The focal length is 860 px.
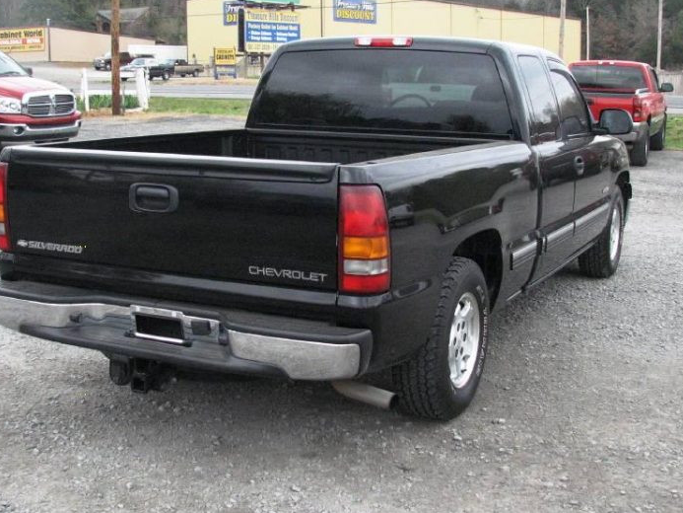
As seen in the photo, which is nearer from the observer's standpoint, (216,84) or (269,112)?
(269,112)

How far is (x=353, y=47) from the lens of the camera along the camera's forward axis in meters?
5.46

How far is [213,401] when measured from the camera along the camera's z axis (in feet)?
15.3

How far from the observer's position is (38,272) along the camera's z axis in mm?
4286

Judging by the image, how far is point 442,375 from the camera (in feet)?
13.6

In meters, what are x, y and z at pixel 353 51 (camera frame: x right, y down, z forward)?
(0.07, -1.29, 5.46)

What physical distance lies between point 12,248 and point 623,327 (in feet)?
13.4

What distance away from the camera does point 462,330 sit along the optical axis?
4404 mm

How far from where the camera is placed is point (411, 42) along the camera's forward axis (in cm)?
527

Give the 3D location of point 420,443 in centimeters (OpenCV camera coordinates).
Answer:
(38, 90, 417)

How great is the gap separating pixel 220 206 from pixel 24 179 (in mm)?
1166

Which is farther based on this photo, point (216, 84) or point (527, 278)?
point (216, 84)

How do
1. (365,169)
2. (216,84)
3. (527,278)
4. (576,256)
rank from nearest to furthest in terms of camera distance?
1. (365,169)
2. (527,278)
3. (576,256)
4. (216,84)

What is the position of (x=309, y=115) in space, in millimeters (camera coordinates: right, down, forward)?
(-205, -913, 5615)

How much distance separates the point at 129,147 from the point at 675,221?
7.50m

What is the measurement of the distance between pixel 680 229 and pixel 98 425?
7.61m

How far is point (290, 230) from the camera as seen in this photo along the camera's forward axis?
3.58 metres

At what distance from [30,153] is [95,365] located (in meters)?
1.52

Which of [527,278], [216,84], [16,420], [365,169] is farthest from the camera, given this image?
[216,84]

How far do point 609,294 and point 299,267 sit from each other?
13.6 feet

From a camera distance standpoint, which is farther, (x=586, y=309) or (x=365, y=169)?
(x=586, y=309)

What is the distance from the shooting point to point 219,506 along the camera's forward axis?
3.57m

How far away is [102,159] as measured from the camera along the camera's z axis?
3953 mm
